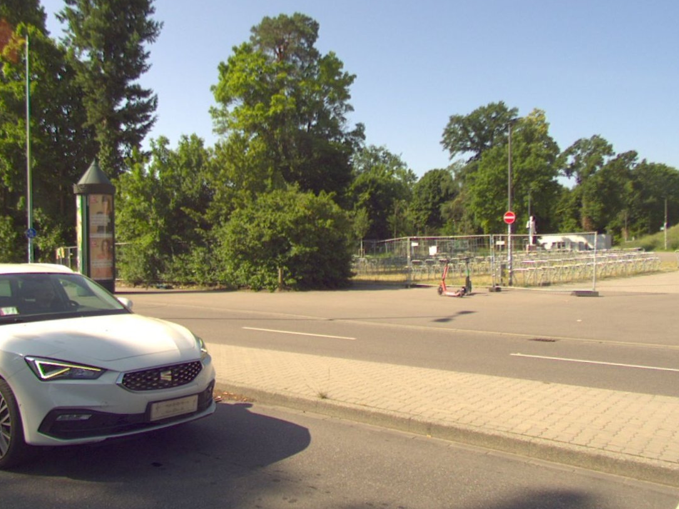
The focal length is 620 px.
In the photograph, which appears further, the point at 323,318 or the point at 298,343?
the point at 323,318

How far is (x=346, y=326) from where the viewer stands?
48.7ft

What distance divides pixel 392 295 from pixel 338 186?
32.7 metres

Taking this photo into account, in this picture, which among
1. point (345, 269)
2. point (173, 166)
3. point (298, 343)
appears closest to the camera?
point (298, 343)

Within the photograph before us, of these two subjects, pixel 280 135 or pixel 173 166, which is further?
pixel 280 135

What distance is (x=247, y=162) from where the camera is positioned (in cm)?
2712

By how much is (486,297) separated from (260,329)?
1031cm

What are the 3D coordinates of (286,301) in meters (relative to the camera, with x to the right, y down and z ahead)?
(-1.83, 1.56, 21.16)

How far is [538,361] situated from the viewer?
9538 mm

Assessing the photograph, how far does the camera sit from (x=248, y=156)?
2703 cm

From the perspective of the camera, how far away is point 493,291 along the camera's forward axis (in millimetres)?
22963

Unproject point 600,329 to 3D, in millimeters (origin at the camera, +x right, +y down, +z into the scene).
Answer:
(5442, 1536, 14051)

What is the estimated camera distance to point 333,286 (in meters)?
25.6

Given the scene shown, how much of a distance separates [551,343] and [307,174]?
134ft

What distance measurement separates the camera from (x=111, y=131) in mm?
36106

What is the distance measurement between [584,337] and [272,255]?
14.1 meters

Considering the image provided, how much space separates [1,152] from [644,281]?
35.5 metres

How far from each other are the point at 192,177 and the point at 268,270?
6502mm

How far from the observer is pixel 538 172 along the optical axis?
77.2 meters

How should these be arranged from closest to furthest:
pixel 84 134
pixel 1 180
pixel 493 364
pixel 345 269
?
1. pixel 493 364
2. pixel 345 269
3. pixel 84 134
4. pixel 1 180

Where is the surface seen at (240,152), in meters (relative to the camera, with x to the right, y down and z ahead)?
(-4.49, -4.47, 27.82)

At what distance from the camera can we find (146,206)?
28075mm

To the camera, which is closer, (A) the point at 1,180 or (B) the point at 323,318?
(B) the point at 323,318
